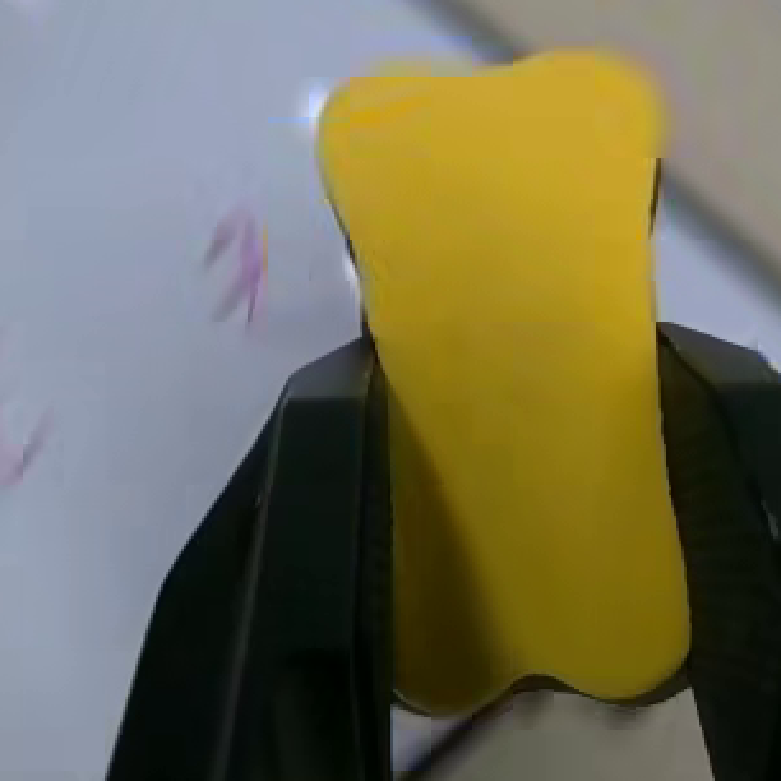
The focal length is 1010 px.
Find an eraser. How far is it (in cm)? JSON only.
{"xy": [504, 358], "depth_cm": 9.3}
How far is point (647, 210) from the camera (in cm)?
9.6
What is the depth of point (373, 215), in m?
0.098
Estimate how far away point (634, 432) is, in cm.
9.1
